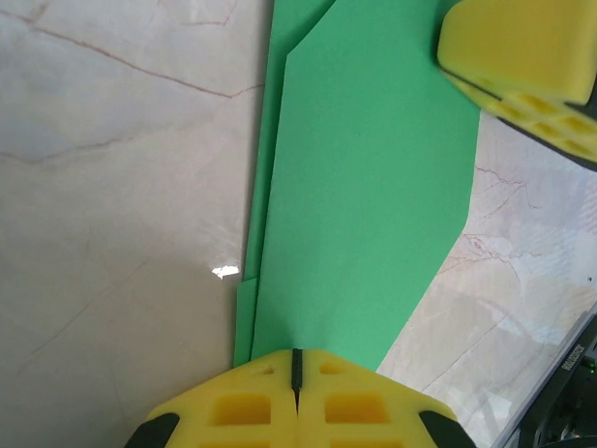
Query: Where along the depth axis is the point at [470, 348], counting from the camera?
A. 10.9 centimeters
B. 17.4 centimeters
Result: B
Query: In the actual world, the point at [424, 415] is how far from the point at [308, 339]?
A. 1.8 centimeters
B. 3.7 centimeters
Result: B
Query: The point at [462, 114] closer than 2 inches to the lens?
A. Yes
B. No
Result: B
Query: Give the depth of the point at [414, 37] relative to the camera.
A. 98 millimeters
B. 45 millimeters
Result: A
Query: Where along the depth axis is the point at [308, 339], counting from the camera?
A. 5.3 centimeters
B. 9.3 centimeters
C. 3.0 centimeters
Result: B
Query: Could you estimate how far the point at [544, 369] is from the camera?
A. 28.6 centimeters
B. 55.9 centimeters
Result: A
